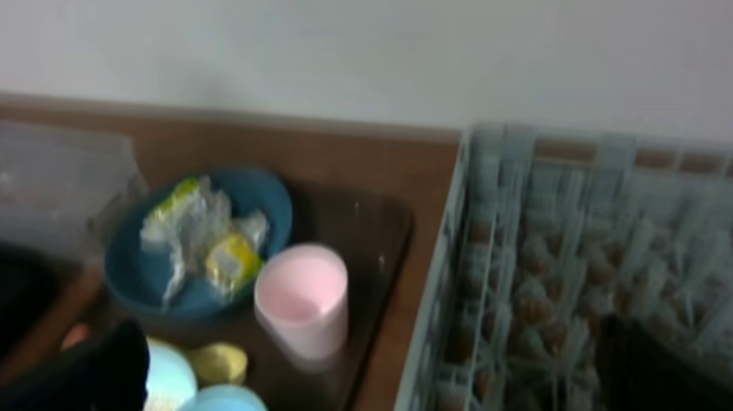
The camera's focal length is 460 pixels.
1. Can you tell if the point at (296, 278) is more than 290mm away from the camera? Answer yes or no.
Yes
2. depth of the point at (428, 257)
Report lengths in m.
0.489m
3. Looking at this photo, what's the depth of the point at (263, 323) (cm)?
45.2cm
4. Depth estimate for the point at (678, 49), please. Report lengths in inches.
19.1in
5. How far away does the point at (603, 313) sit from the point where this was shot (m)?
0.412m
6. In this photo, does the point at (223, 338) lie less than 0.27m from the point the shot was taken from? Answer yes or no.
No
